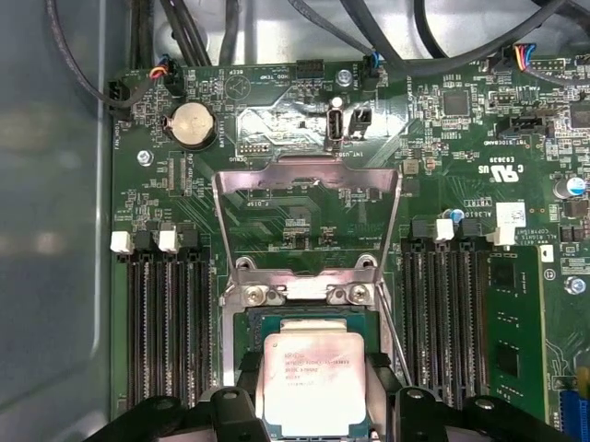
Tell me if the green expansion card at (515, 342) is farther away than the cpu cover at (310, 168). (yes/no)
No.
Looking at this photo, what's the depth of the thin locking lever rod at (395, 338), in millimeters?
~161 mm.
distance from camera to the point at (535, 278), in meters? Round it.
~0.13 m.
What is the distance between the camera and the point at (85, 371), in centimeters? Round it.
~15 cm.
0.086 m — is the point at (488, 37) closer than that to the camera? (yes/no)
No.
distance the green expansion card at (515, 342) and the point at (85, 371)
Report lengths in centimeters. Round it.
~17 cm.
